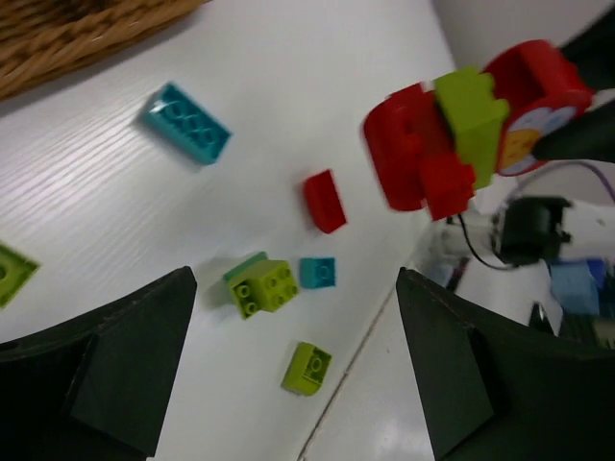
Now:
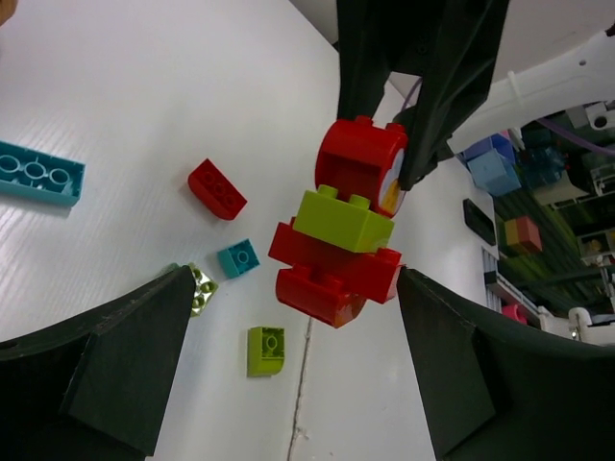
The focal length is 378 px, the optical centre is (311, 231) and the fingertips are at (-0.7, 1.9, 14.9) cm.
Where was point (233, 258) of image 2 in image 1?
[315, 270]
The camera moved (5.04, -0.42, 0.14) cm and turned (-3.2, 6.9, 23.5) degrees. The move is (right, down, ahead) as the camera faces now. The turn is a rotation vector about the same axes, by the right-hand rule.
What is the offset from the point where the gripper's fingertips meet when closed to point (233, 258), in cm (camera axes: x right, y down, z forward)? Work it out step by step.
In image 1: (315, 270)
Lens distortion: small
Without the rotation = (315, 270) rotated by (3.2, -6.9, -23.5) degrees = (282, 254)
Parallax in x = 282 - 233 = 49 px
Pixels from centre = 282 - 311 = -29 px
Depth = (focal length · move right - pixels from centre · move ahead) / parallax = (378 · 5.04 - (-29) · 0.14) / 49 = (1905.12 - (-4.06)) / 49 = 1909.18 / 49 = 39.0 cm
Right of the camera = (x - centre x) · depth / focal length = (233 - 311) · 39.0 / 378 = -8.0 cm
Down from the camera = (y - centre y) · depth / focal length = (258 - 231) · 39.0 / 378 = 2.8 cm
Offset = (right, down, depth) - fingertips = (-8.0, 2.8, 39.0) - (-0.7, 1.9, 14.9) = (-7.3, 0.9, 24.1) cm
If I closed now, would that point be between the fingertips? no
